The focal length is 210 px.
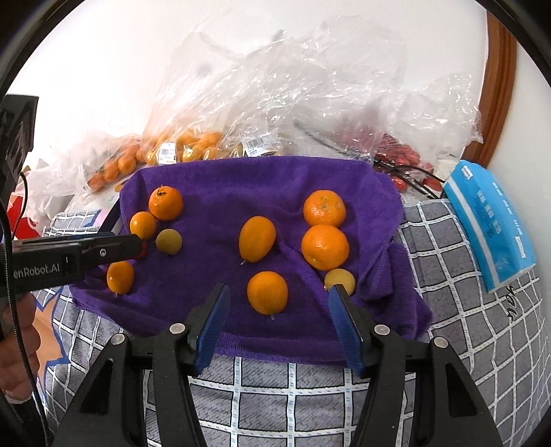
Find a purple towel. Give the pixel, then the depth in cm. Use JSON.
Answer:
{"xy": [241, 185], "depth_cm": 25.7}

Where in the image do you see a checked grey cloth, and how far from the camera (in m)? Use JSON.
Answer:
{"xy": [276, 378], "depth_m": 0.134}

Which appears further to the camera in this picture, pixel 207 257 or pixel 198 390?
pixel 207 257

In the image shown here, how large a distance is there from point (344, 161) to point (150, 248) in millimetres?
247

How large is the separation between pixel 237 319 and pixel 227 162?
183 mm

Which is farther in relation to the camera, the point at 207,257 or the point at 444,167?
the point at 444,167

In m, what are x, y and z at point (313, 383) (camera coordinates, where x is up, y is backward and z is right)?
(-0.111, -0.129, 0.025)

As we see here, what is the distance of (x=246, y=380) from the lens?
0.444 feet

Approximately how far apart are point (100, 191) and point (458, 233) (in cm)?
58.7

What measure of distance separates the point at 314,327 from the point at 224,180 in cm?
20.1

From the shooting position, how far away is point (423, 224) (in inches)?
8.15

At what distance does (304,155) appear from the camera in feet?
0.861

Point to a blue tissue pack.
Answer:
(489, 219)

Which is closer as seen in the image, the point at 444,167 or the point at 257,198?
the point at 257,198

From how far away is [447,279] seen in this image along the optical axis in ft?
0.532

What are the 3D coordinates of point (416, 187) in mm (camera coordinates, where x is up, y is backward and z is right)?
(61, -234, 181)

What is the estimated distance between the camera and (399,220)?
17.8 centimetres

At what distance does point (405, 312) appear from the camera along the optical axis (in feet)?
0.410

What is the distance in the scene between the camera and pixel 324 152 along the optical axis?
0.848 feet

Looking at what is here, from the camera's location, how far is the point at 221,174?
10.04 inches

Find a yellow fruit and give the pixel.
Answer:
(341, 280)
